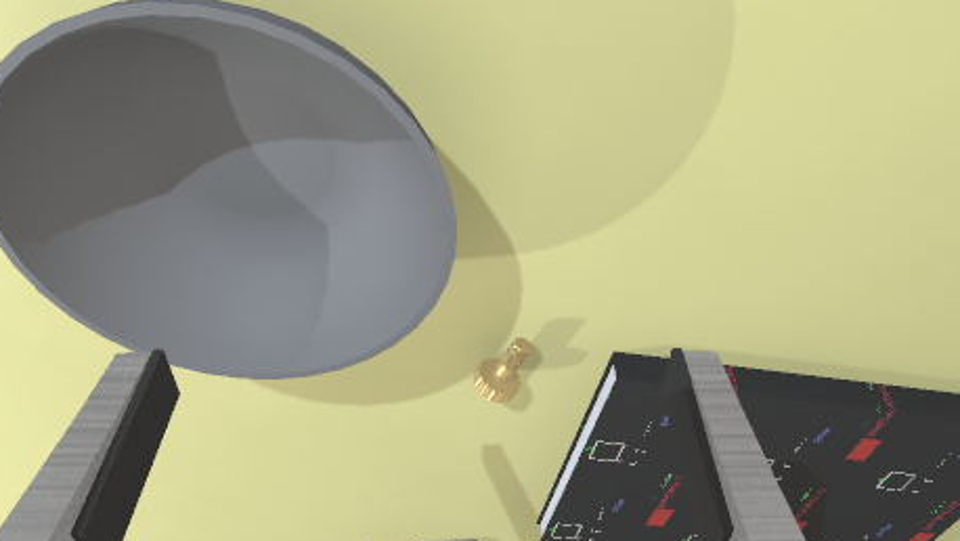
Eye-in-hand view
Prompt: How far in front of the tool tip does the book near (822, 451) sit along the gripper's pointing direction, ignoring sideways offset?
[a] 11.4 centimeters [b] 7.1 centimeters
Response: [a]

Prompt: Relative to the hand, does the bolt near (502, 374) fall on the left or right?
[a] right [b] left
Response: [a]

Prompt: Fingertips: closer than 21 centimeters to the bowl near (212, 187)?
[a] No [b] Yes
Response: [b]

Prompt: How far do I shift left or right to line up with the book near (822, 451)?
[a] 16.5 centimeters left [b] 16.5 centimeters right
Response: [b]

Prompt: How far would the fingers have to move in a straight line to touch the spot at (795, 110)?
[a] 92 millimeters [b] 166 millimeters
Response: [b]

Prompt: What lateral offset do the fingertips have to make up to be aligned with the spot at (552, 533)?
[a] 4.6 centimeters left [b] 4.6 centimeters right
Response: [b]

